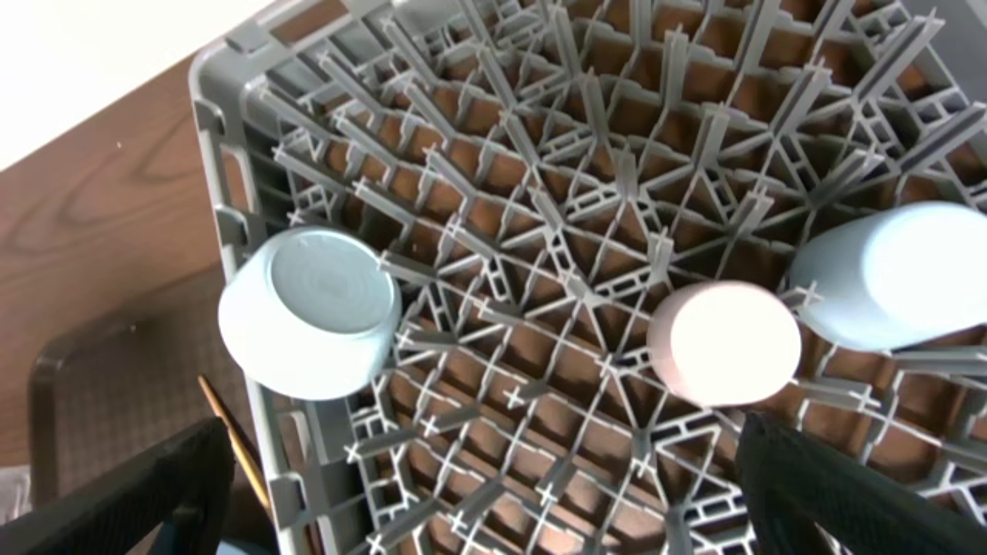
The Euclidean distance from the gripper fingertips to the grey rack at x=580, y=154 is 31 cm.
The approach depth from the fingertips to the small white bowl at x=310, y=302 is about 19 cm.
In the pointing direction, the distance still to close between the jaws and the pink cup is 13 cm.
